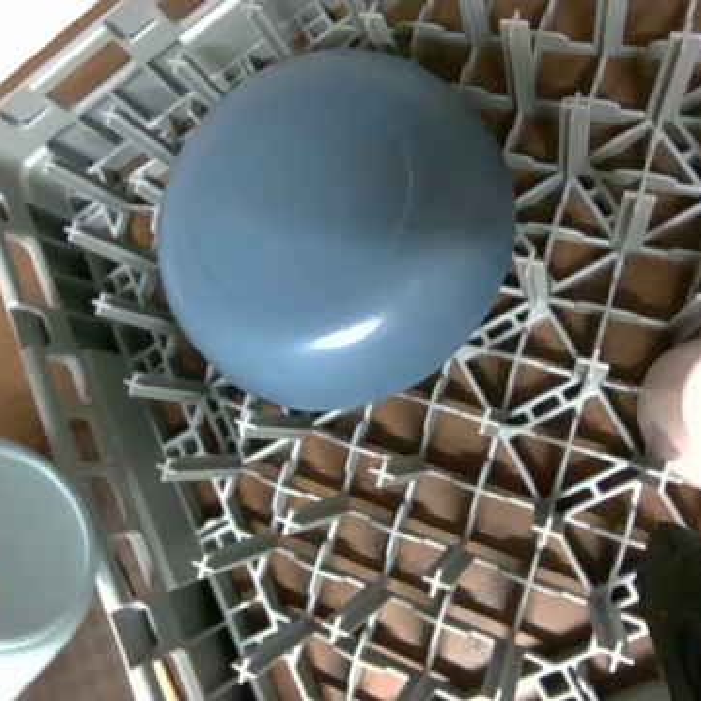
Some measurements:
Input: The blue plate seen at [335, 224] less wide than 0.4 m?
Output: yes
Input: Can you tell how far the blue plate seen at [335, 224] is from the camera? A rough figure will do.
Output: 0.30 m
